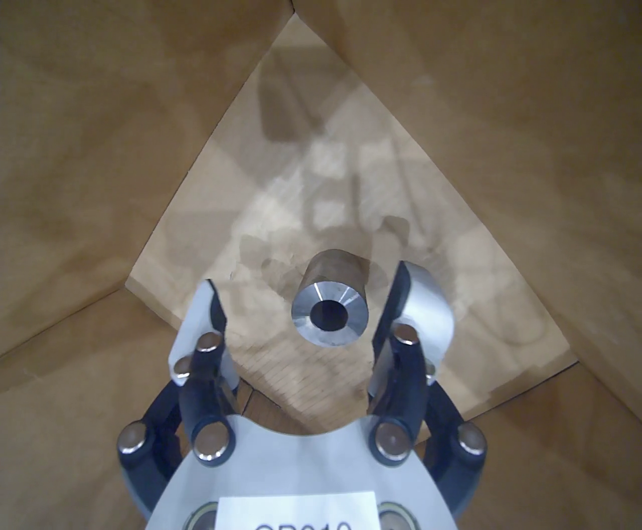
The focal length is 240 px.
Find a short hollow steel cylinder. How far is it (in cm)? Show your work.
Position in the image: (330, 308)
Edges: (294, 297), (365, 297)
Apparent span = 365 - 294 = 71 px
Actual span: about 3.4 cm
Depth = focal length * actual span / apparent span = 240 * 3.4 / 71 = 11.5 cm
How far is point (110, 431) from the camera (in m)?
0.13
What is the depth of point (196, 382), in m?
0.07
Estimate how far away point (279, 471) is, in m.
0.05
